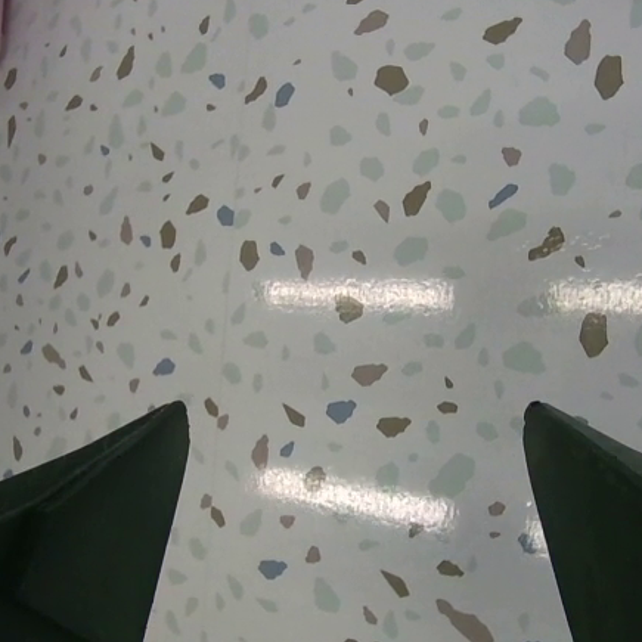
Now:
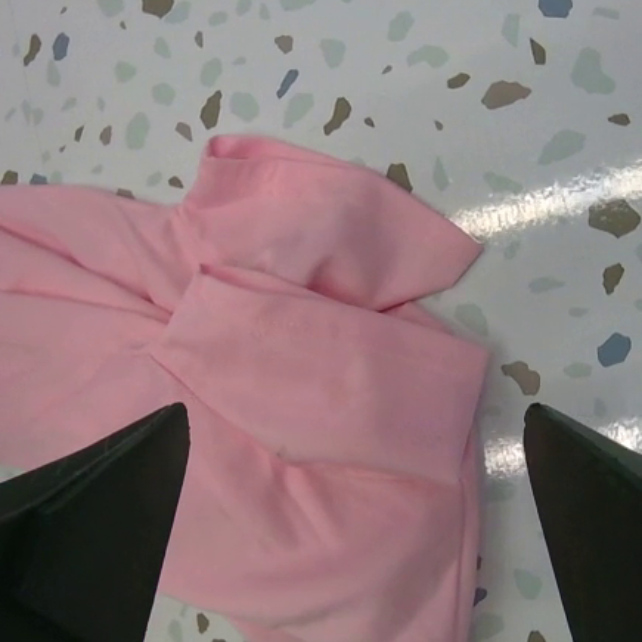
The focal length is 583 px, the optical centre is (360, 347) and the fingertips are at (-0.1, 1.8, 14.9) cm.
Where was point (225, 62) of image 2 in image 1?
[443, 156]
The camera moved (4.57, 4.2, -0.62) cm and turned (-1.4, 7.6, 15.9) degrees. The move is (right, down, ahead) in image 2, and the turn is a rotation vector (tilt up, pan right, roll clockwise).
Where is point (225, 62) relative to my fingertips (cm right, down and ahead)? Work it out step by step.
Same point in image 1: (443, 156)
Lens distortion: small
Corrected for the turn = (443, 156) rotated by (1.4, -7.6, -15.9) degrees = (309, 136)
Parallax in x = 309 - 225 = 84 px
Pixels from centre = 309 - 360 = -51 px
Depth = (focal length × move right - pixels from centre × move ahead) / parallax = (583 × 4.57 - (-51) × (-0.62)) / 84 = (2664.31 - 31.62) / 84 = 2632.69 / 84 = 31.3 cm
Right of the camera = (x - centre x) × depth / focal length = (225 - 360) × 31.3 / 583 = -7.2 cm
Down from the camera = (y - centre y) × depth / focal length = (62 - 347) × 31.3 / 583 = -15.3 cm
Offset = (right, down, depth) - fingertips = (-7.2, -15.3, 31.3) - (-0.1, 1.8, 14.9) = (-7.1, -17.1, 16.4) cm
If I closed now, would that point be between the fingertips? no
